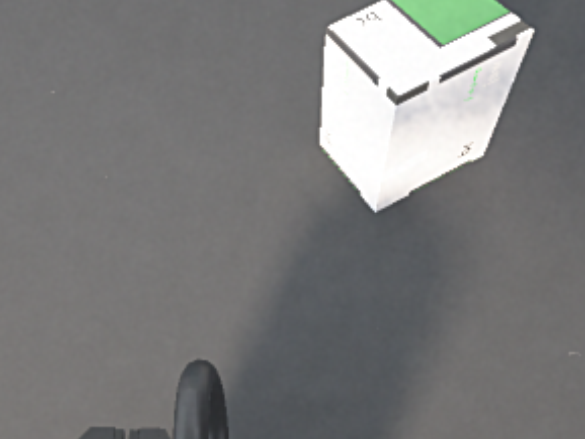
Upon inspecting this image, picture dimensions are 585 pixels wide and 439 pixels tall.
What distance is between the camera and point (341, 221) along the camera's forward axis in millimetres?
314

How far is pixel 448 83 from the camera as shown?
10.20 inches

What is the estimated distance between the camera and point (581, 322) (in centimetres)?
28.9

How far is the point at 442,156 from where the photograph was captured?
1.012ft

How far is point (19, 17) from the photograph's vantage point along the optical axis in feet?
1.306

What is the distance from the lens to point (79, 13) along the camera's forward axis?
15.68 inches

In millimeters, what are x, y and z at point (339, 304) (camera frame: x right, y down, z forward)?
(19, 38, 292)

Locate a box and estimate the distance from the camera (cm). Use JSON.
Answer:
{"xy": [418, 85], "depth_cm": 24.9}

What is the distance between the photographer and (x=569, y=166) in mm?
330

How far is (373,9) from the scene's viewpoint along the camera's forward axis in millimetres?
271
